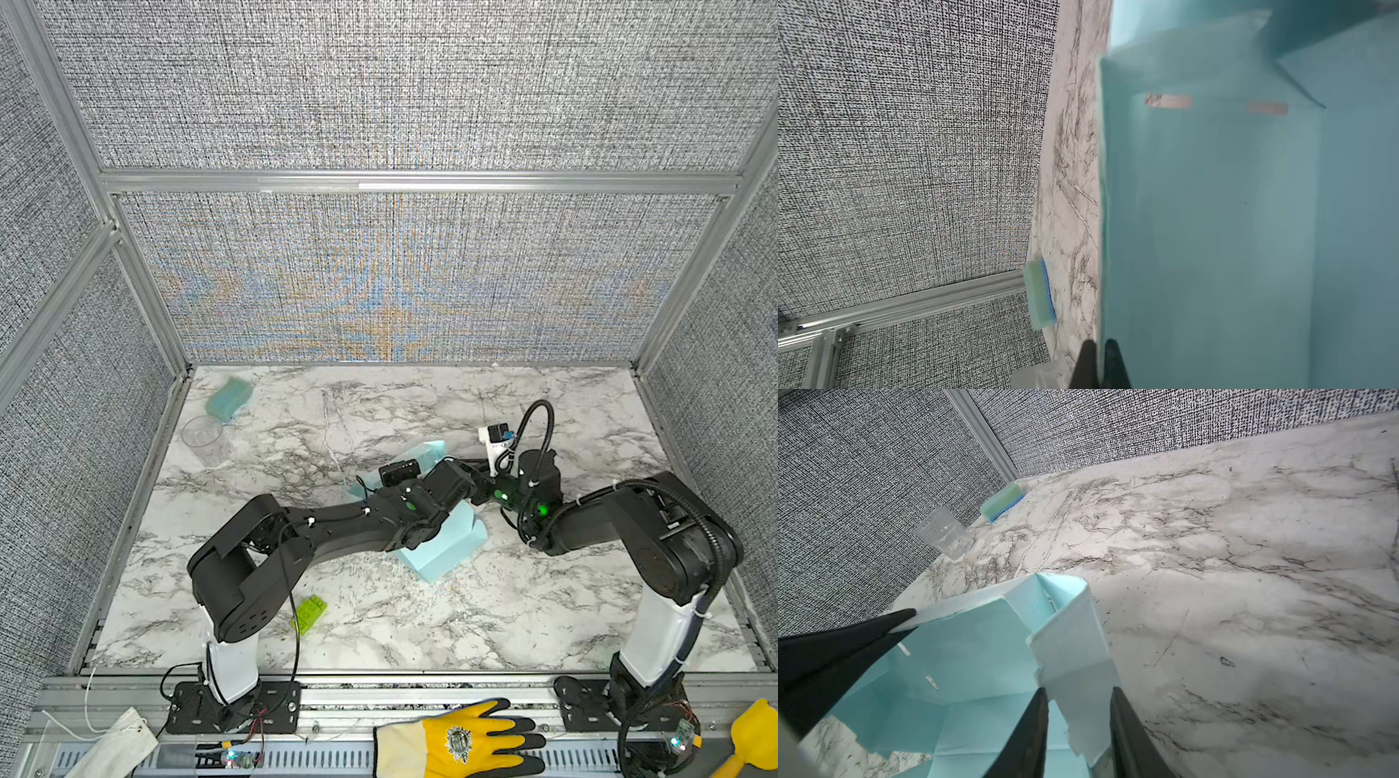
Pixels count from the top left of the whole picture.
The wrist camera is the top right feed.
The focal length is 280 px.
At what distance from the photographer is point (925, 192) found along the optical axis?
0.511 meters

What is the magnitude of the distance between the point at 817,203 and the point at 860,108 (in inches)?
6.60

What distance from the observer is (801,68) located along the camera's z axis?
0.349 m

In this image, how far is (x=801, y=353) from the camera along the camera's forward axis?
1.798ft

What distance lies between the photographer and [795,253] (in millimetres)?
477

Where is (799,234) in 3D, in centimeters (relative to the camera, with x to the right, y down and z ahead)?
(-45.9, 6.0, 46.2)

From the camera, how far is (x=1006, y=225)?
63.6cm

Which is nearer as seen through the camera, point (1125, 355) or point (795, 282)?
point (1125, 355)

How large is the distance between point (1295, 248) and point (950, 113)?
1.538 feet

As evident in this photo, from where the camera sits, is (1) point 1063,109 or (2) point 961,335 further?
(2) point 961,335

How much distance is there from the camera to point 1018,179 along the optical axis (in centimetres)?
56.7

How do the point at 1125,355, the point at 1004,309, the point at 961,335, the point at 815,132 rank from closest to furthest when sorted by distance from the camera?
the point at 1125,355
the point at 815,132
the point at 961,335
the point at 1004,309

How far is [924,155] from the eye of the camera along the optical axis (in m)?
0.471

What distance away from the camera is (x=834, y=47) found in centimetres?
34.8

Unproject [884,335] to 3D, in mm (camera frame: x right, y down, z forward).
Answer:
(-429, 276, 604)

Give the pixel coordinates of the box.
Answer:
(1227,243)

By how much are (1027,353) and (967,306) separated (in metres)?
0.180

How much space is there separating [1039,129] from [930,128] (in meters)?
0.171
